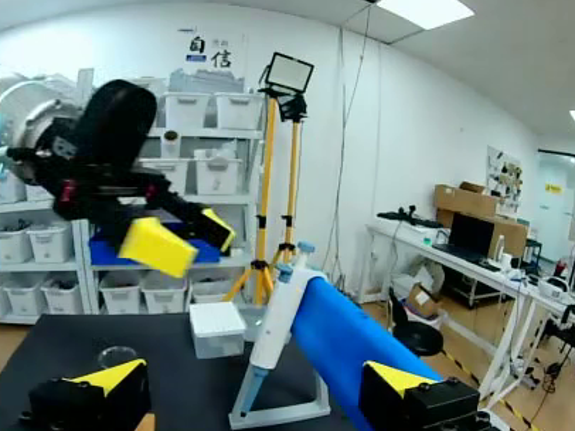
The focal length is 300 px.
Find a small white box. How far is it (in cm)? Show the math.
Pixel: (217, 325)
Opposite edges: (192, 332), (244, 327)
Span in pixels = √((244 − 192)² + (332 − 327)²) = 52 px
Physical span ≈ 10.5 cm
Depth = focal length × physical span / span in pixels = 300 × 10.5 / 52 = 60.6 cm
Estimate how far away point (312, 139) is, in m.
2.382
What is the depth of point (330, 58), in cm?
219.3
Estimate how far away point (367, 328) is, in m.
0.211
